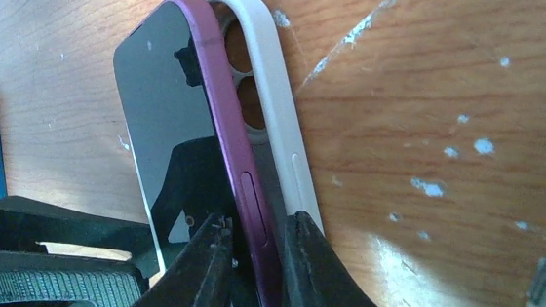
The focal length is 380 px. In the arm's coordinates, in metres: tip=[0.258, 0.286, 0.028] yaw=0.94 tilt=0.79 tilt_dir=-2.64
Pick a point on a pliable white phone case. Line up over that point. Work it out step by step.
Pliable white phone case: at (270, 90)
Where the gripper would land: (260, 227)
Offset right in the picture ≈ -0.006 m (as if seen from straight overhead; perspective puts the point's pixel right of the landing spot)
Offset up in the picture ≈ 0.033 m
Picture right, in the arm's axes = (cos(yaw), sin(yaw)) = (cos(0.94), sin(0.94)) = (0.590, 0.808)
Picture up, in the arm's axes = (-sin(yaw), cos(yaw)) = (-0.808, 0.590)
Move = offset right × picture right + offset up × picture up = -0.006 × (0.590, 0.808) + 0.033 × (-0.808, 0.590) = (-0.030, 0.015) m
Target = tip + move = (0.258, 0.286) + (-0.030, 0.015) = (0.228, 0.301) m
Distance to move = √((-0.030)² + 0.015²) = 0.034 m
Already lined up (within 0.02 m)? 0.034 ≥ 0.02, so no
